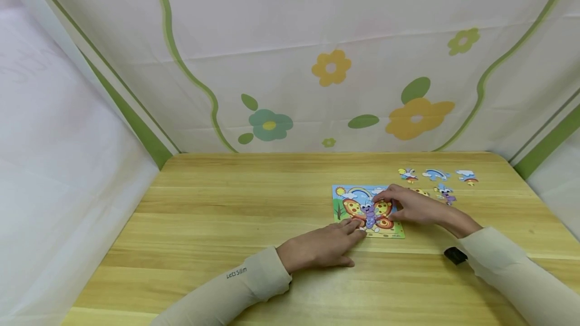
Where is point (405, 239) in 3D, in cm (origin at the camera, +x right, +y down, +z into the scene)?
(24.9, 18.3, 45.2)

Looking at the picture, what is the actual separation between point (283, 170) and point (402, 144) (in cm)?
35.7

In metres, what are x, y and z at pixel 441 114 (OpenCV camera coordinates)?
(0.375, -0.134, 0.522)

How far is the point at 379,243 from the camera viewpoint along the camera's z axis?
1.475 feet

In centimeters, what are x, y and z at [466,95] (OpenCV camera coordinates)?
(39.7, -16.9, 47.5)

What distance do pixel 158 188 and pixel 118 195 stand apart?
0.107m

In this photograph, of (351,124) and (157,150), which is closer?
(351,124)

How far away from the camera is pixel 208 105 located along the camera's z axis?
1.760 feet

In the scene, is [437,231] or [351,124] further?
[351,124]

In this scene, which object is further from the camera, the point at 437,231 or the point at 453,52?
the point at 437,231

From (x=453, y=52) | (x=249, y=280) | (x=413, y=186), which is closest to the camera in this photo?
(x=249, y=280)

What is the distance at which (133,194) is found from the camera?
54.6 centimetres

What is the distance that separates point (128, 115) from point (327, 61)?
0.497 m

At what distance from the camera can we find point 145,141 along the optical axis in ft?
1.921

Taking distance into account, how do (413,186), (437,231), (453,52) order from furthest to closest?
(413,186) > (437,231) > (453,52)

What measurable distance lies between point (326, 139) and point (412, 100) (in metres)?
0.233

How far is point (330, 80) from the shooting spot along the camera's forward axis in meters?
0.461

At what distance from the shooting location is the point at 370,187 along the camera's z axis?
55.1 centimetres

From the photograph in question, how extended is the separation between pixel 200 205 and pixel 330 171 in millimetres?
367

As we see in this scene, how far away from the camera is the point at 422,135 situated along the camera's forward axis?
0.585m

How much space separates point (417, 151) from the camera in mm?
636

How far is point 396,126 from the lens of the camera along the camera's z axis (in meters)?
0.561

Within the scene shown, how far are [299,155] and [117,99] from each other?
1.599 feet
